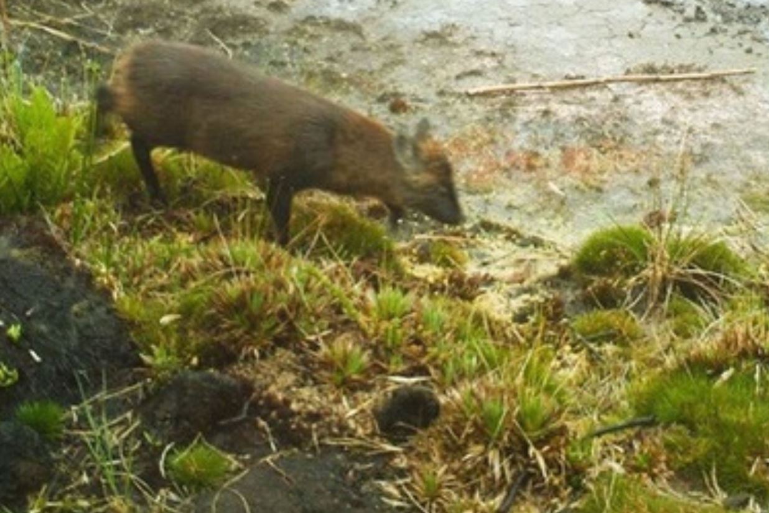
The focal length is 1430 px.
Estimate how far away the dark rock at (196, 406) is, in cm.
360.4
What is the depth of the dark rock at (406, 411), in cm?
367.2
